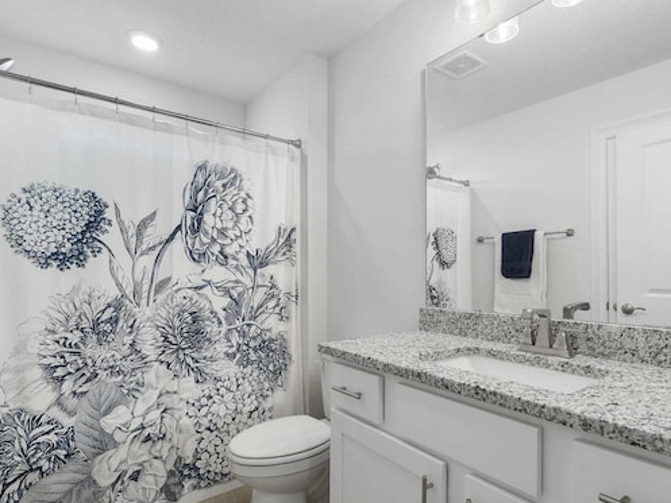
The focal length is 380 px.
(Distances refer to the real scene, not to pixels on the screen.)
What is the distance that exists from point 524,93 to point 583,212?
1.57 ft

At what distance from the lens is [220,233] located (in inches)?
74.6

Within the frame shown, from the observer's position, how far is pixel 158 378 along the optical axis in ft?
5.63

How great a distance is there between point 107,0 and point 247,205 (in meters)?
1.09

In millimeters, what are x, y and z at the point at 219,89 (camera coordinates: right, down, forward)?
(-791, -1101, 2607)

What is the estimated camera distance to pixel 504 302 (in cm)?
133

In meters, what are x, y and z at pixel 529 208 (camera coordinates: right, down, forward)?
(0.67, -0.15, 1.29)

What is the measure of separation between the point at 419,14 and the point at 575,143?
3.14 feet

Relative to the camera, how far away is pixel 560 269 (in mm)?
1203

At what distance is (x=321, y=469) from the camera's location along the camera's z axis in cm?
153

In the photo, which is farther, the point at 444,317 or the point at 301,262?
the point at 301,262

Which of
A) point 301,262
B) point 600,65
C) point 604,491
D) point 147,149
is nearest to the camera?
point 604,491

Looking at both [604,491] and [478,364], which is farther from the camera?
[478,364]

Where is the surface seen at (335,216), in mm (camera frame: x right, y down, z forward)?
(1, -196, 2133)

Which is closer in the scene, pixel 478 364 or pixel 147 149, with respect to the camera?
pixel 478 364

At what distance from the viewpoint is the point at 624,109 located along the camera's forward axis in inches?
41.9

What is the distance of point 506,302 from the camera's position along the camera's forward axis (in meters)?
1.33

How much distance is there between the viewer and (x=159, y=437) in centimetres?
171

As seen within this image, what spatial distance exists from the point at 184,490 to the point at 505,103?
2.18 metres

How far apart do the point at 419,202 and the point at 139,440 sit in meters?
1.63

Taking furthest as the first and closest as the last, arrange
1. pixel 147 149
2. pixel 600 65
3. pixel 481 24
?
pixel 147 149 > pixel 481 24 > pixel 600 65

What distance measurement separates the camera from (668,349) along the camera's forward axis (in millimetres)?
954

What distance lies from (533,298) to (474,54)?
96 cm
